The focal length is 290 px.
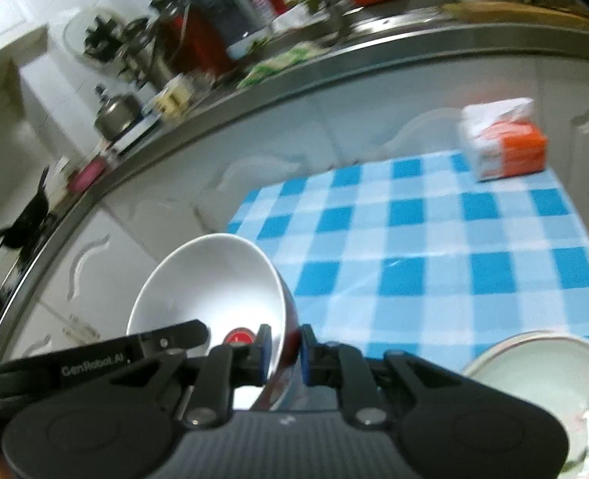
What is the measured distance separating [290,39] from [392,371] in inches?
38.88

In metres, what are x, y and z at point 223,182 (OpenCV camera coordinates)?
(-0.165, -0.135, 0.654)

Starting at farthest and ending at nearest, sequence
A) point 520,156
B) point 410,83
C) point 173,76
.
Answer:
1. point 173,76
2. point 410,83
3. point 520,156

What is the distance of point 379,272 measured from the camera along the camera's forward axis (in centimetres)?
33.5

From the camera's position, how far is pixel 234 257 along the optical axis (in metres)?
0.161

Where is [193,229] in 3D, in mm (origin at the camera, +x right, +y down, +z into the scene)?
(-305, -32, 835)

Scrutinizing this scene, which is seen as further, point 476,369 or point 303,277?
point 303,277

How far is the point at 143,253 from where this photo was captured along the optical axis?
39.14 inches

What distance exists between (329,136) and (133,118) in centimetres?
80.8

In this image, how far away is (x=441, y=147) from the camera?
441mm

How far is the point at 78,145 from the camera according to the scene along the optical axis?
972 mm

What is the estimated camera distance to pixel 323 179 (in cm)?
53.5

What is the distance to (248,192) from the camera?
661mm

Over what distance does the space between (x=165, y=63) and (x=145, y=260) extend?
2.394 ft

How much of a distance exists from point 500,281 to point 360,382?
27.1cm

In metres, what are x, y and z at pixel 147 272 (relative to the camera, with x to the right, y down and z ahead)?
(-0.564, 0.117, 0.997)

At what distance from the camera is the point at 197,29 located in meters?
0.689

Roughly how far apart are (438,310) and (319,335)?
13.3 cm

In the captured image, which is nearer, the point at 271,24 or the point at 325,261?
the point at 325,261

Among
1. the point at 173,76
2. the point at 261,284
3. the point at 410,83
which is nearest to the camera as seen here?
the point at 261,284

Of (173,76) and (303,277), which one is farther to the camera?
(173,76)

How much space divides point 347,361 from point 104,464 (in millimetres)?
72

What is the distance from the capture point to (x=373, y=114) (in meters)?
0.443
